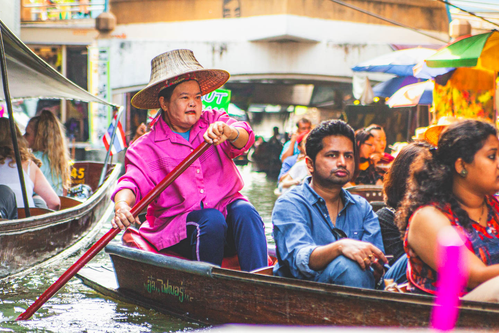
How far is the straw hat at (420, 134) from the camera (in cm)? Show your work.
Edges: (412, 139), (427, 126)
Actual size ~ 19.1 cm
Apparent size = sqrt((427 - 412)**2 + (139 - 126)**2) = 20 px
Focal length ~ 1160 px
Distance = focal length * actual size / apparent size = 1160 * 19.1 / 20 = 1107.8 cm
